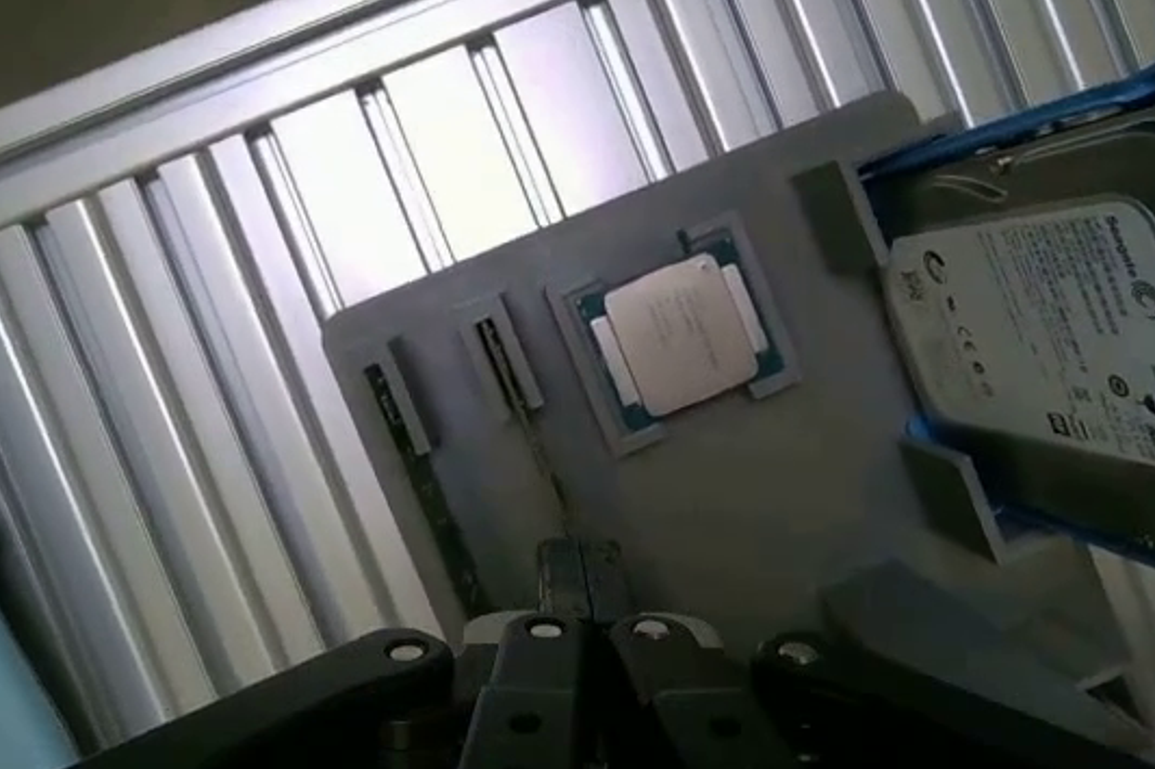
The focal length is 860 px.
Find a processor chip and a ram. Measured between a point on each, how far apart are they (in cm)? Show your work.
Processor chip: at (690, 334), depth ≈ 26.3 cm
Ram: at (505, 365), depth ≈ 25.2 cm
Difference across the image ≈ 5.7 cm
Depth difference = 26.3 - 25.2 = 1.1 cm
Straight-line distance = √(difference across the image² + depth difference²) = √(5.7² + 1.1²) = 5.8 cm
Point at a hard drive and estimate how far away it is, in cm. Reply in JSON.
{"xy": [1058, 330], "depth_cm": 19.2}
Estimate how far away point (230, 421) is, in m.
0.28
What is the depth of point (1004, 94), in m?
0.29
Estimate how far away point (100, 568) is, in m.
0.28
